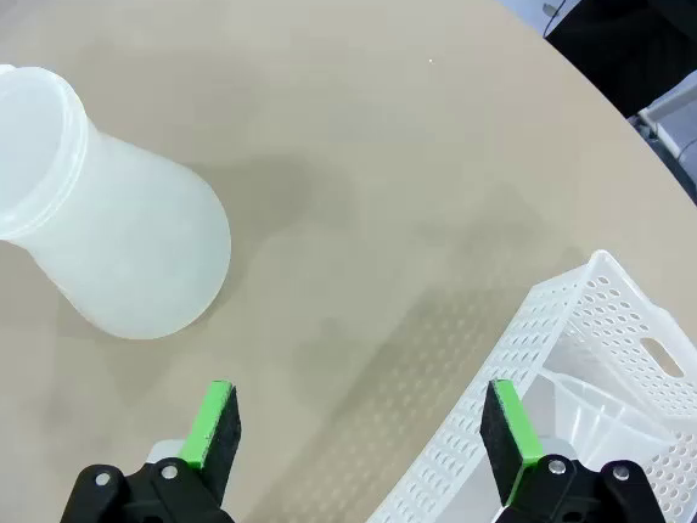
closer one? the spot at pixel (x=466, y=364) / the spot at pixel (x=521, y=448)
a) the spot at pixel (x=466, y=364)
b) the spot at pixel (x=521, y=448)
b
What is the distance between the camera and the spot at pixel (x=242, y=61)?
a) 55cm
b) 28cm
b
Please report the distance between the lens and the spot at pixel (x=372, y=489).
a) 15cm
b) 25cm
b
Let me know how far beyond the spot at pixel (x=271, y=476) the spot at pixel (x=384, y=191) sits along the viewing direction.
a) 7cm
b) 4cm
b
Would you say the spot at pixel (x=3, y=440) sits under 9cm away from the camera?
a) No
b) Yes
a
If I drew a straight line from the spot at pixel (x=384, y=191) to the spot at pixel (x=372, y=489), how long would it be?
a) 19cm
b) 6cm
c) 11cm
a
